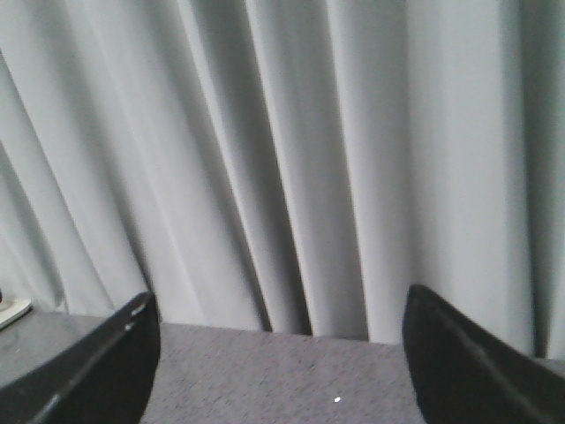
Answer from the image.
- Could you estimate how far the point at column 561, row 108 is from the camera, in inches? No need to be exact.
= 16
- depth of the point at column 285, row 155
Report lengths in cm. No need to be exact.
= 53
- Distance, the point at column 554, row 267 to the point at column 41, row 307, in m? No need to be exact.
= 0.89
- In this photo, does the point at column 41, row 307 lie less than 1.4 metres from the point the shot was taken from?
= yes
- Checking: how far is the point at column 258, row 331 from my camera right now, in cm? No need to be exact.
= 64
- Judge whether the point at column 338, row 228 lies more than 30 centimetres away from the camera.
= yes
